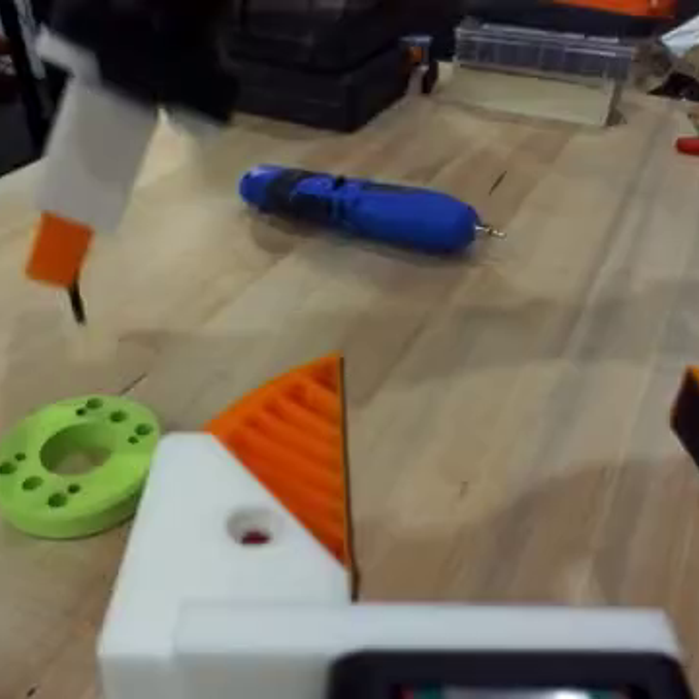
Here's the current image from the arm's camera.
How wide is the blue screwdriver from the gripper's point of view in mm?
roughly 43 mm
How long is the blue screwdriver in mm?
roughly 227 mm
